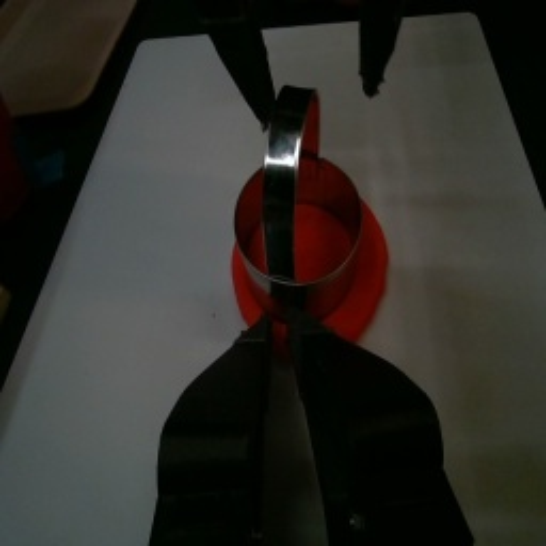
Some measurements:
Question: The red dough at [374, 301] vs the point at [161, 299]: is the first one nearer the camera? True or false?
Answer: true

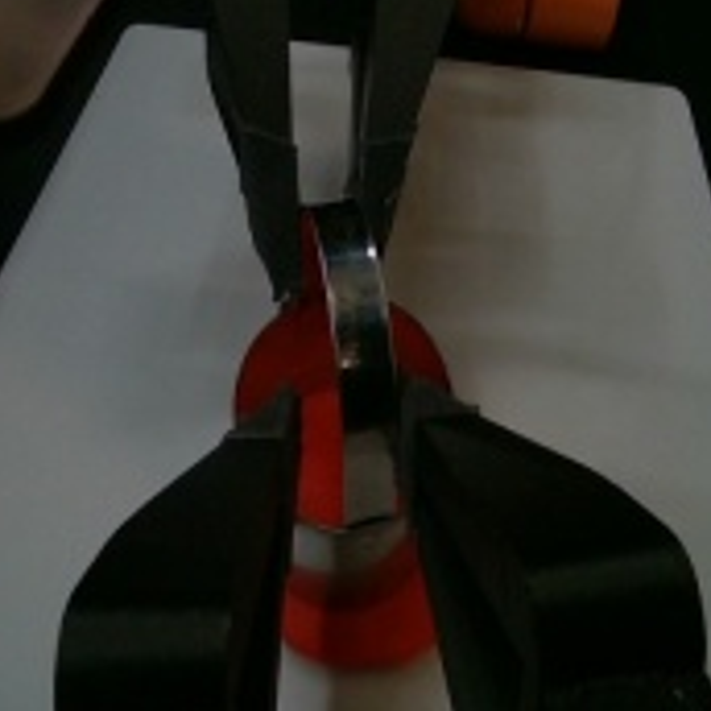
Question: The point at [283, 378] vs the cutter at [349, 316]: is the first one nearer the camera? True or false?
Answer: false

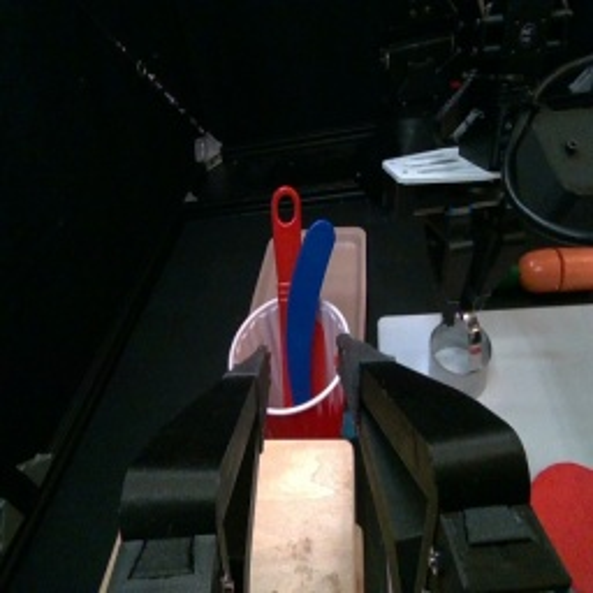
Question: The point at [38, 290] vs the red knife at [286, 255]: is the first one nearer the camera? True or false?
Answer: false

